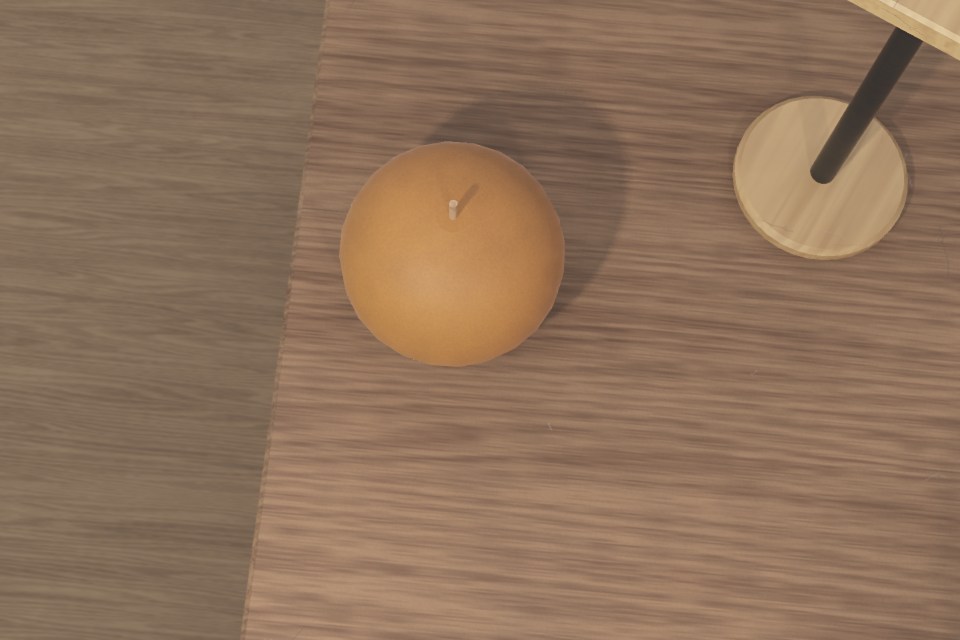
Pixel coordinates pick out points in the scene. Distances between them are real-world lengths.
The direct distance between the spot at pixel (541, 335) and the spot at pixel (487, 156) works out to 7.5cm.
In this image, the depth of the spot at pixel (487, 156) is roughly 45.7cm.
The estimated depth of the spot at pixel (906, 504) from the camera is 48.6cm.
The real-world distance between the spot at pixel (496, 109) and the spot at pixel (906, 504) is approximately 20.0cm.
The spot at pixel (546, 276) is at a depth of 45.3cm.
In this image, the depth of the spot at pixel (541, 335) is roughly 50.1cm.
